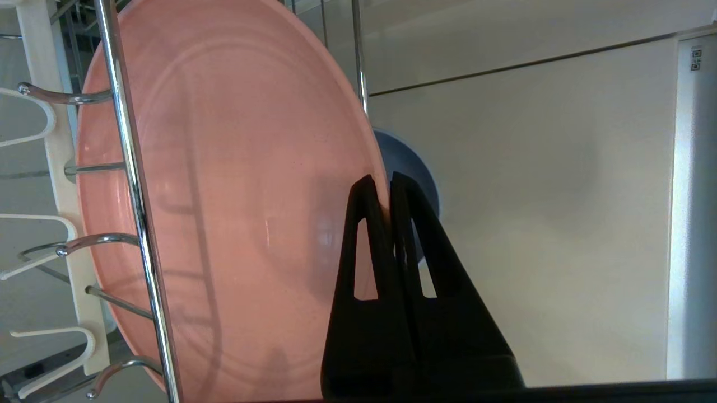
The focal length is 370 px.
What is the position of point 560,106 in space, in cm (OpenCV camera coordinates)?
(16.4, -8.1, 29.4)

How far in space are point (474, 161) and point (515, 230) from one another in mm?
74

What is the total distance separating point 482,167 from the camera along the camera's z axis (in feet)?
1.128

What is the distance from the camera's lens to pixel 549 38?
0.291 meters

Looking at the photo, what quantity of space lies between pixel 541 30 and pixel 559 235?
0.560 ft

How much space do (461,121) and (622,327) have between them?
22.1 centimetres

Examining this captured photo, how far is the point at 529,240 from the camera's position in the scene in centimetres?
32.9

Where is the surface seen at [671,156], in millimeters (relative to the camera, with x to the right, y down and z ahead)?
(222, -35, 255)

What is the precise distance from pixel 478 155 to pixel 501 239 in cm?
8.3

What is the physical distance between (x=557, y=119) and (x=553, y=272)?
13.2cm

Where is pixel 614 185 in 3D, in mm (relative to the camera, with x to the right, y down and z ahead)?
(198, -16, 280)

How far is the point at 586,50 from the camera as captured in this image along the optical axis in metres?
0.277

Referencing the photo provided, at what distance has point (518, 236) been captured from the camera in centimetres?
33.4

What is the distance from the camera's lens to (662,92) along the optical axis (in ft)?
0.827

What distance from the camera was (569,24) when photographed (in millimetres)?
280

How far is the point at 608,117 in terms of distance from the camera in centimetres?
27.5

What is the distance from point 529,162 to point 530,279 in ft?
0.353

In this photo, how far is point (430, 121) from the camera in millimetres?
370
